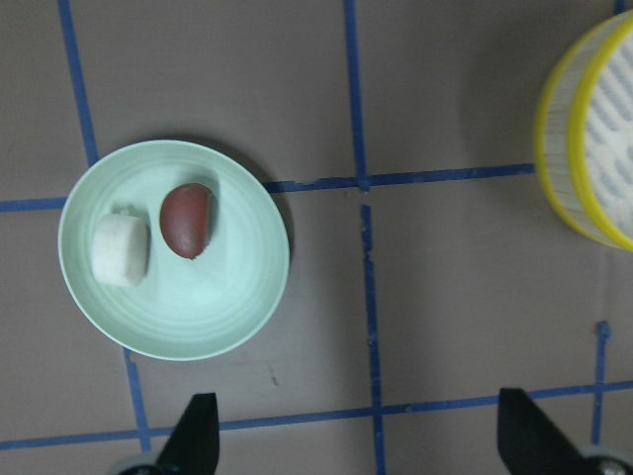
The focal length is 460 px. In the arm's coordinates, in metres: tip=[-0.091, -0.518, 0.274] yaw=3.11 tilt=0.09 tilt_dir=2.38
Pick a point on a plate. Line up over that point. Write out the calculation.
Plate: pixel (194, 309)
Going straight down, the gripper lands at: (314, 248)
Error right in the picture ~ -0.118 m
Error up in the picture ~ -0.055 m
Picture right, in the arm's axes = (cos(yaw), sin(yaw)) = (cos(3.11), sin(3.11)) = (-1.000, 0.032)
Picture up, in the arm's axes = (-sin(yaw), cos(yaw)) = (-0.032, -1.000)
Move = error right * picture right + error up * picture up = -0.118 * (-1.000, 0.032) + (-0.055) * (-0.032, -1.000) = (0.120, 0.051) m
Target = tip + move = (-0.091, -0.518) + (0.120, 0.051) = (0.029, -0.467) m
Length of the move = sqrt(0.120**2 + 0.051**2) = 0.130 m
Lined up before the move (within 0.02 m)? 0.130 >= 0.02, so no
